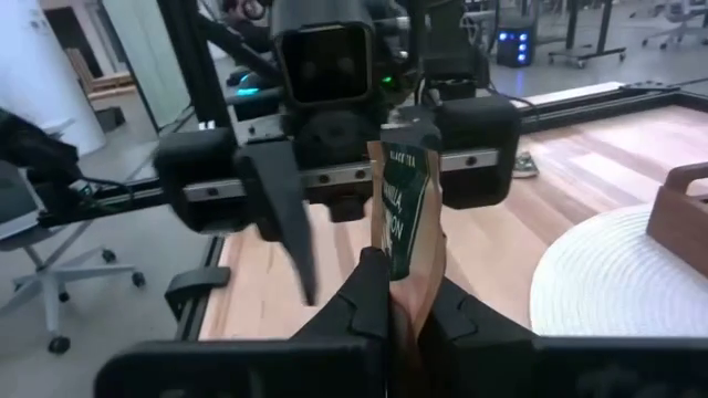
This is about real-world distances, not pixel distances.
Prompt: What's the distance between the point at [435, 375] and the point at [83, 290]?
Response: The 3D distance between the point at [435, 375] and the point at [83, 290] comes to 208.2 cm.

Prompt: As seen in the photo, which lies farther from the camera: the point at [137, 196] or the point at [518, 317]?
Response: Looking at the point at [137, 196] and the point at [518, 317], the one further back is the point at [137, 196].

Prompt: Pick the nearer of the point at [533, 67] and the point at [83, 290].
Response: Of the point at [83, 290] and the point at [533, 67], the one nearer the lens is the point at [83, 290].

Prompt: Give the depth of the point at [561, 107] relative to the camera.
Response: The range from the camera to the point at [561, 107] is 60.5 cm.

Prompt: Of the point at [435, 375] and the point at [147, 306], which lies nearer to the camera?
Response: Of the point at [435, 375] and the point at [147, 306], the camera is closer to the point at [435, 375].

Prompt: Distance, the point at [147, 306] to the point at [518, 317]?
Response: The estimated distance from the point at [518, 317] to the point at [147, 306] is 163.1 cm.

